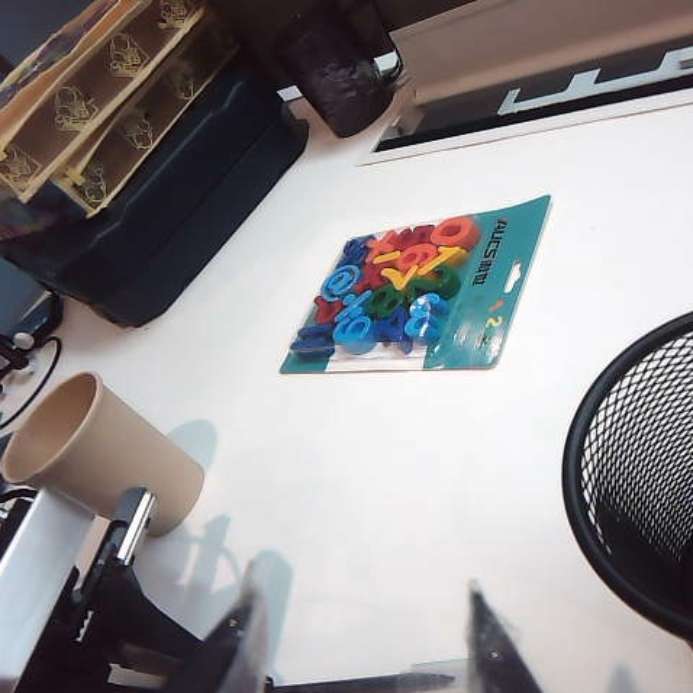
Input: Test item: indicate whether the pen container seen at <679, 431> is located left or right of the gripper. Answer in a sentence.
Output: Relative to the end effector, the pen container seen at <679, 431> falls on the right.
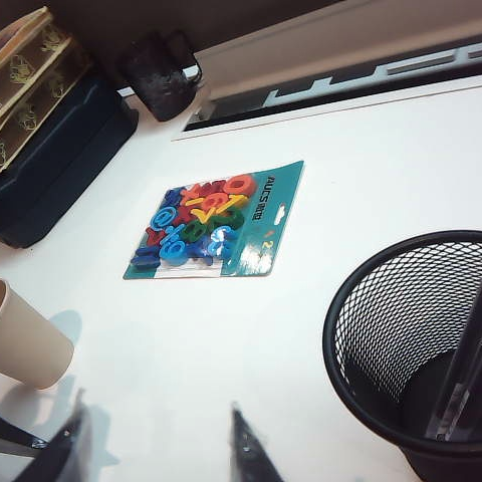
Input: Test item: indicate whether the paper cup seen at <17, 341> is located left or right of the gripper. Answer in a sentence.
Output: Relative to the end effector, the paper cup seen at <17, 341> falls on the left.
